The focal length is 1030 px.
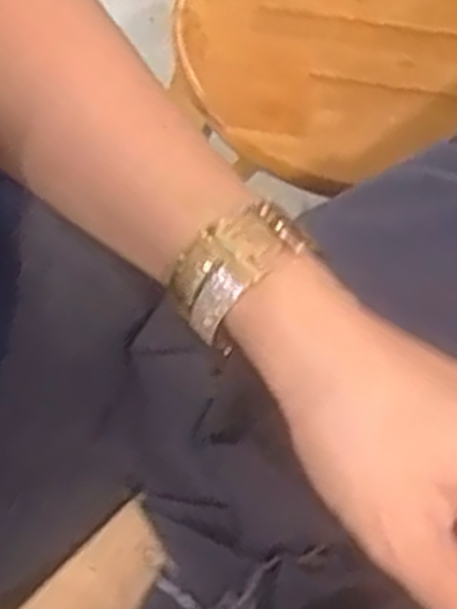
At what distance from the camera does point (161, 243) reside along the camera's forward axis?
0.348 meters

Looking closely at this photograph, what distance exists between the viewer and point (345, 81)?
2.383 ft

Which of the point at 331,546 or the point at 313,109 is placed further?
the point at 313,109

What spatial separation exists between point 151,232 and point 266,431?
0.105 meters

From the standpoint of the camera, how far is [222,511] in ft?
1.355

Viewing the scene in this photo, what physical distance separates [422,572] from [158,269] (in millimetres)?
127

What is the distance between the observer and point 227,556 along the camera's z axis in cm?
41.2

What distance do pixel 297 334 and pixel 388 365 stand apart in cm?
2.9

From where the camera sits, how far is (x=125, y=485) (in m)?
0.455

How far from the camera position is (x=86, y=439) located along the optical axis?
45.2 centimetres

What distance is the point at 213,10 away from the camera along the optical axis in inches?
28.73

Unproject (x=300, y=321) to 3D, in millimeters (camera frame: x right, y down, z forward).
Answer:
(22, 5, 323)

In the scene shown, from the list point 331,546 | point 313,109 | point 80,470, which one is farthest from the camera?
point 313,109

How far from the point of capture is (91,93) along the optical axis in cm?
34.8

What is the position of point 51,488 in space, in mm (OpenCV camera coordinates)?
(-75, 76, 448)

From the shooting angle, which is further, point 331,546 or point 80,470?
point 80,470

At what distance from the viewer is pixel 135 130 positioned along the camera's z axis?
1.132ft

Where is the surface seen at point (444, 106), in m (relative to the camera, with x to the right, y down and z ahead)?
(0.151, -0.139, 0.712)

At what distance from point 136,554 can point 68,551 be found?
29mm

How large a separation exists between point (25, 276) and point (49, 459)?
7.9 cm

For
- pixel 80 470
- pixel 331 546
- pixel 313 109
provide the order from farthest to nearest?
pixel 313 109, pixel 80 470, pixel 331 546
